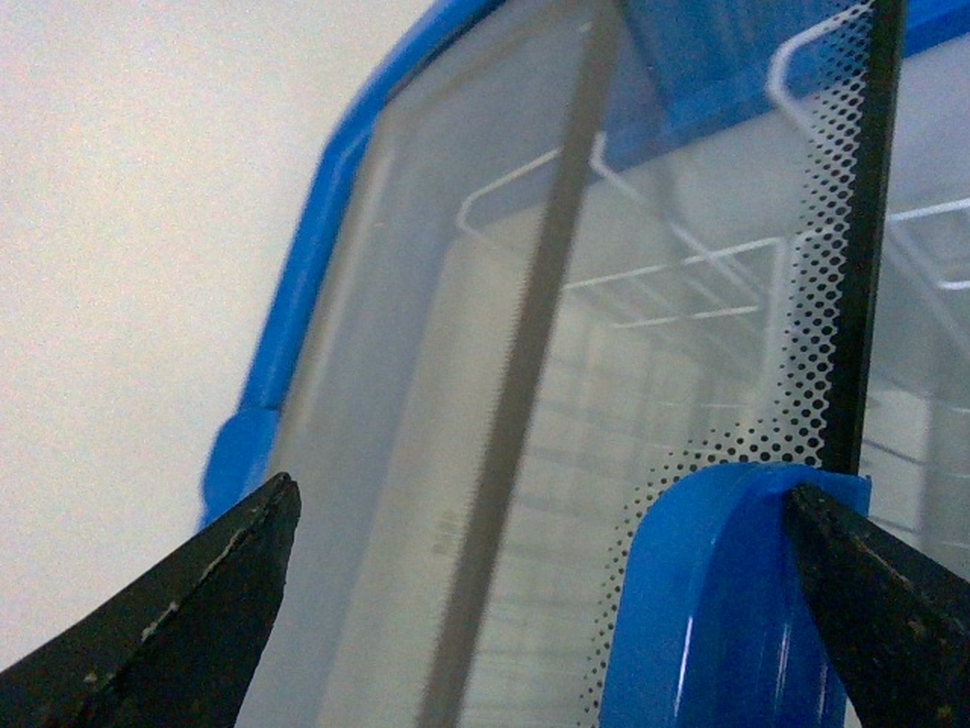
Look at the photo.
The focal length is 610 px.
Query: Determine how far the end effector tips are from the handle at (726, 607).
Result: 33 millimeters.
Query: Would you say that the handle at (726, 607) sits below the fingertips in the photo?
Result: Yes.
